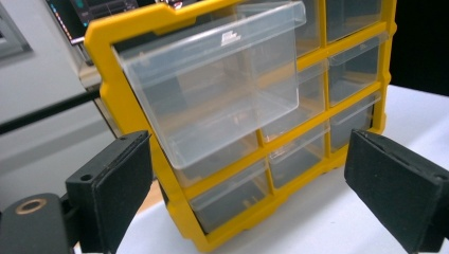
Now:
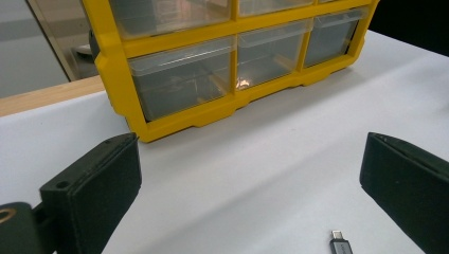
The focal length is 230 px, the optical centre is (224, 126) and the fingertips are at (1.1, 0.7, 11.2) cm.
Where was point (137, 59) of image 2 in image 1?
[195, 199]
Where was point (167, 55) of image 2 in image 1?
[217, 188]
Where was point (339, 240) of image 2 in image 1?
out of view
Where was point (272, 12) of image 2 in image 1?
[291, 130]
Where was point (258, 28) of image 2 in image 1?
[283, 145]
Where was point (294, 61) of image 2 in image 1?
[322, 150]
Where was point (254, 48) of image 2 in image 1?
[282, 161]
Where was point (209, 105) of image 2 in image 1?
[254, 208]
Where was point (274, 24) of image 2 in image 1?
[295, 138]
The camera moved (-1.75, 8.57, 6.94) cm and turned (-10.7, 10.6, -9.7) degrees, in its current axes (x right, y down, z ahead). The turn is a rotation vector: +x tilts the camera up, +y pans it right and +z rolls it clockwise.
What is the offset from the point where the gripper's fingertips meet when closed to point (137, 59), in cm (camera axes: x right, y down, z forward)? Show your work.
Match in image 1: (195, 199)
Lens distortion: small
With the camera's turn undone = (195, 199) rotated by (10.7, -10.6, 9.7) degrees = (144, 147)
Shift in y = 147 − 59 = 88 px
Pixels from centre = 147 − 126 = 21 px
Depth = (focal length × move down − pixels from centre × move ahead) ÷ shift = (230 × 8.57 − 21 × 6.94) ÷ 88 = (1971.1 − 145.74) ÷ 88 = 1825.36 ÷ 88 = 20.7 cm
Right of the camera = (x − centre x) × depth ÷ focal length = (137 − 224) × 20.7 ÷ 230 = -7.8 cm
Down from the camera = (y − centre y) × depth ÷ focal length = (59 − 126) × 20.7 ÷ 230 = -6.0 cm
From the fingertips = (right, down, depth) − fingertips = (-7.8, -6.0, 20.7) − (1.1, 0.7, 11.2) = (-8.9, -6.7, 9.5) cm
Would the fingertips close on that exact spot? no
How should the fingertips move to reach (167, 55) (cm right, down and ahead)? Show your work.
Match in image 1: (217, 188)
Lens distortion: small
With the camera's turn undone = (217, 188) rotated by (10.7, -10.6, 9.7) degrees = (168, 139)
Shift in y = 139 − 55 = 84 px
Pixels from centre = 139 − 126 = 13 px
Depth = (focal length × move down − pixels from centre × move ahead) ÷ shift = (230 × 8.57 − 13 × 6.94) ÷ 84 = (1971.1 − 90.22) ÷ 84 = 1880.88 ÷ 84 = 22.4 cm
Right of the camera = (x − centre x) × depth ÷ focal length = (167 − 224) × 22.4 ÷ 230 = -5.6 cm
Down from the camera = (y − centre y) × depth ÷ focal length = (55 − 126) × 22.4 ÷ 230 = -6.9 cm
From the fingertips = (right, down, depth) − fingertips = (-5.6, -6.9, 22.4) − (1.1, 0.7, 11.2) = (-6.7, -7.6, 11.2) cm
Would the fingertips close on that exact spot? no
